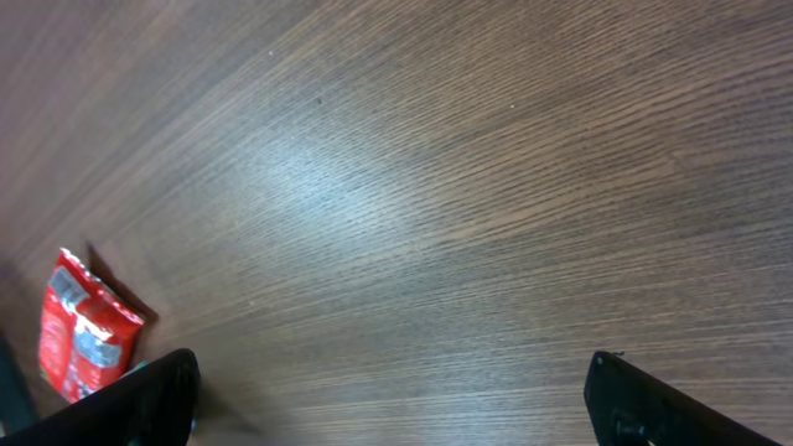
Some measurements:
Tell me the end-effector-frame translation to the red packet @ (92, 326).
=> Left 0.259 meters; down 0.152 meters; forward 0.200 meters.
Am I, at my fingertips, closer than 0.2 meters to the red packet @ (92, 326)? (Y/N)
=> N.
